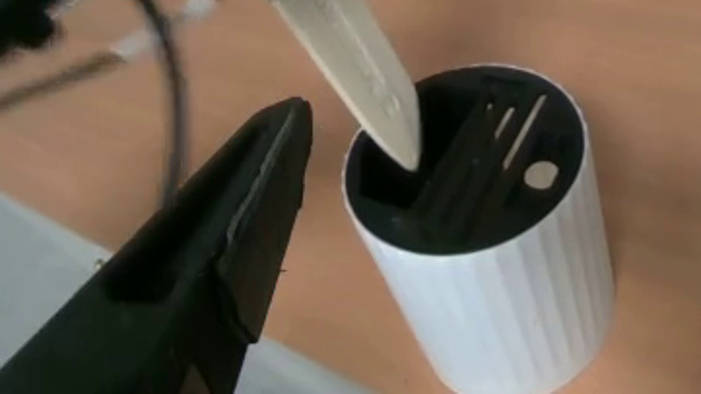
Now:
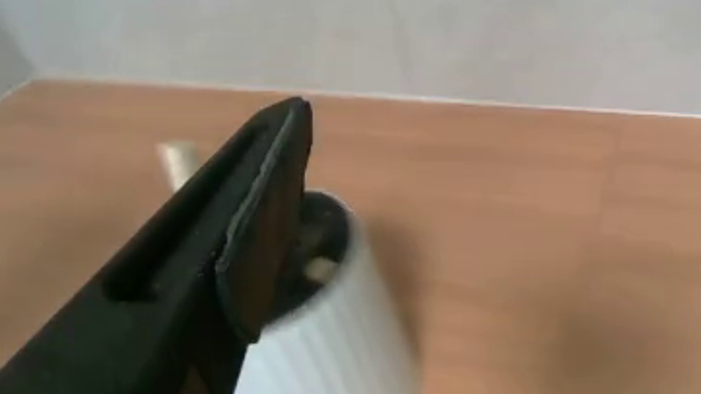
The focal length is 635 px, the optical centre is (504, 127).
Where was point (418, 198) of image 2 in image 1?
[610, 76]
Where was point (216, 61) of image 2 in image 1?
out of view
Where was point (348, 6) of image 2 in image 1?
out of view
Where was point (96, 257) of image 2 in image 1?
[270, 107]
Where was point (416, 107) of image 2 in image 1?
out of view
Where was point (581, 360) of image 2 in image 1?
out of view
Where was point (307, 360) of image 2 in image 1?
[521, 286]
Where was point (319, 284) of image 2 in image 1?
[541, 199]
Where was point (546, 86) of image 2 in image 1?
out of view
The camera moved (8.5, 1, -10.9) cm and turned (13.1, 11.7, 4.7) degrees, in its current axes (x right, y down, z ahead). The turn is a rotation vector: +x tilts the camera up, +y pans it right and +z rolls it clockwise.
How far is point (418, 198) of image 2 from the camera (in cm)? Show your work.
Same point in image 1: (610, 76)
Lens distortion: small
Without the rotation = (610, 76) rotated by (-13.1, -11.7, -4.7) degrees = (481, 219)
Parallax in x = 481 - 418 = 63 px
Pixels from centre = 481 - 504 = -23 px
Depth = (focal length × move right - pixels from centre × move ahead) / parallax = (635 × 8.5 - (-23) × (-10.9)) / 63 = (5397.5 - 250.7) / 63 = 5146.8 / 63 = 81.7 cm
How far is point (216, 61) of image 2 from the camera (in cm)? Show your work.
Same point in image 1: out of view, so can't triangulate
Depth by eye ≈ 105.3 cm
